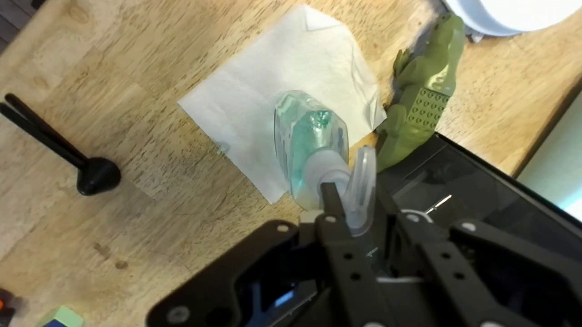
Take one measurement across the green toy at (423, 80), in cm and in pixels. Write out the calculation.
Physical size: about 12.9 cm
Edges: (402, 160), (439, 20)
Apparent size = sqrt((439 - 402)^2 + (160 - 20)^2) = 145 px
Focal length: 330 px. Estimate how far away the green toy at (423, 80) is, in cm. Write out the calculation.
Depth = focal length * physical size / apparent size = 330 * 12.9 / 145 = 29.4 cm
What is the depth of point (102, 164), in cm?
31.2
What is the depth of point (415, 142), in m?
0.31
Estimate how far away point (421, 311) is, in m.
0.08
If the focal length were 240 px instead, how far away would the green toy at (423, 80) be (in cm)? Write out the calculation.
Depth = focal length * physical size / apparent size = 240 * 12.9 / 145 = 21.4 cm
